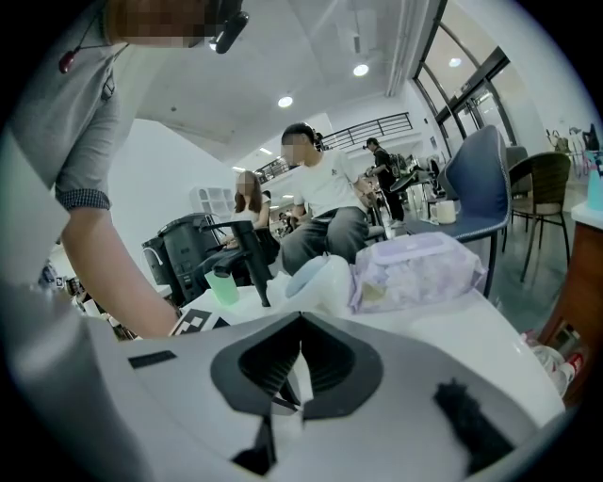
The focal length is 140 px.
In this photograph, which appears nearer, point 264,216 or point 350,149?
point 264,216

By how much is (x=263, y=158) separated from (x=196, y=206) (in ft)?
17.954

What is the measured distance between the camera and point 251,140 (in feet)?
18.524

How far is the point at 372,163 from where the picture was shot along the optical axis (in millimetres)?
5149

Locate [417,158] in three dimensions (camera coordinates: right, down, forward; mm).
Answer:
(4495, -3285, 4253)

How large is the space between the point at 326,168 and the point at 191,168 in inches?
130.02

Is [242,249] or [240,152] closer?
[242,249]

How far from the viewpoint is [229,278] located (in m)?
0.355

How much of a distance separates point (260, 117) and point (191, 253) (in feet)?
21.091

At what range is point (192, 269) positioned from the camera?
4.074 feet

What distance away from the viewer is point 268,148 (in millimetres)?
6201

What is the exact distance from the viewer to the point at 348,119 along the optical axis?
476.8cm

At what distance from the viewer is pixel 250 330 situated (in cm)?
7.5

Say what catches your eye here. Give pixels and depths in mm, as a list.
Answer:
- green cup [223, 285]: 339 mm

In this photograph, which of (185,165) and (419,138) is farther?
(419,138)

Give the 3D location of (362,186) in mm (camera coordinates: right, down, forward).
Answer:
(336, -317, 760)

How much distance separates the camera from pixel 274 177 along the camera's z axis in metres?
6.372

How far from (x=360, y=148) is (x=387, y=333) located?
20.832 ft
